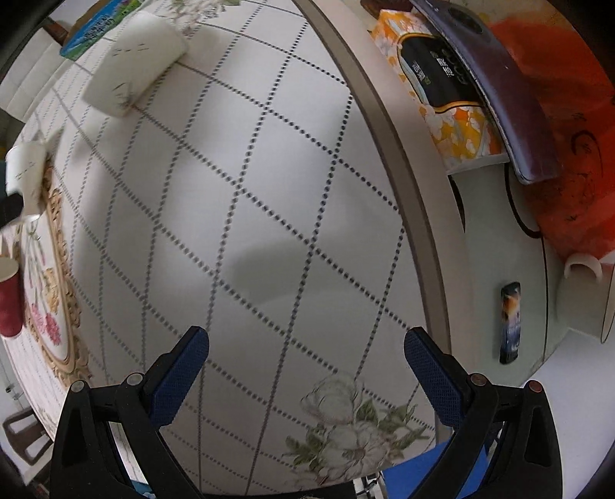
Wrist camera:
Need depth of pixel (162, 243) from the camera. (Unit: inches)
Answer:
5.8 inches
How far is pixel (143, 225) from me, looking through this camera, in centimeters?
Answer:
14.6 centimeters
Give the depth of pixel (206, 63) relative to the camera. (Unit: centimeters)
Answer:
13.9 centimeters
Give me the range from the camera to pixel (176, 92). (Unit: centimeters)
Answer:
14.1 centimeters
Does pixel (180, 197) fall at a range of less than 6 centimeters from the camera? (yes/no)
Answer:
No
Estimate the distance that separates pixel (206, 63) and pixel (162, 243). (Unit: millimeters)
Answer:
159 millimeters
